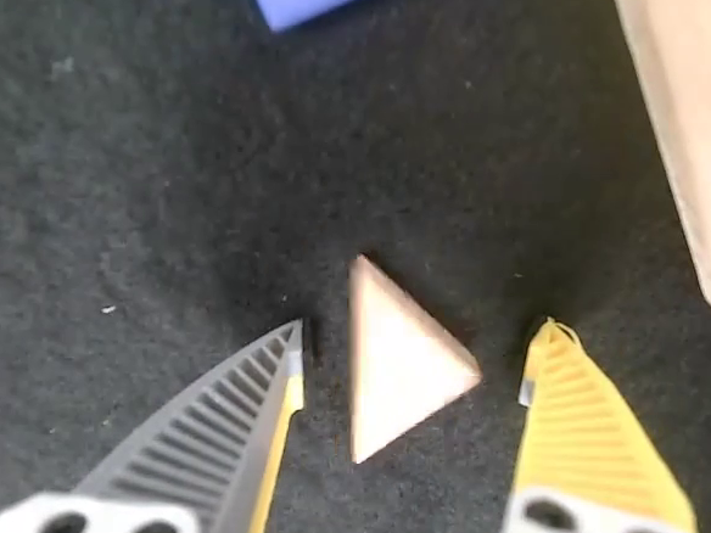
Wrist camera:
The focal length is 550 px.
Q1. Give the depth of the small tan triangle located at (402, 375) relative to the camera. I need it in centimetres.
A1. 11.2 centimetres

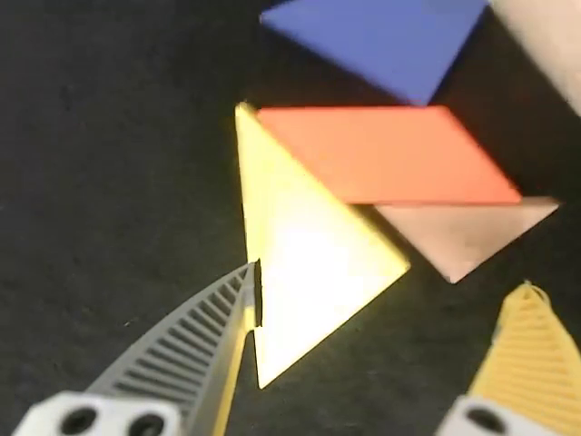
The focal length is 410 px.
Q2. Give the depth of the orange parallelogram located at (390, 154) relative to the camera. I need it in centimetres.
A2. 11.5 centimetres

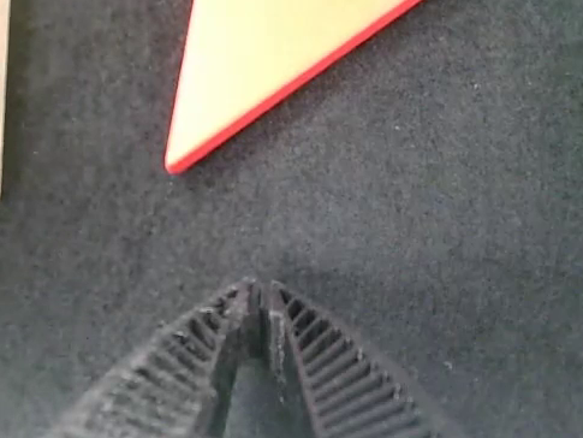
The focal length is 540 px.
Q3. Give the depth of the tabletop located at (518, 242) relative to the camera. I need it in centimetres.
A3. 13.4 centimetres

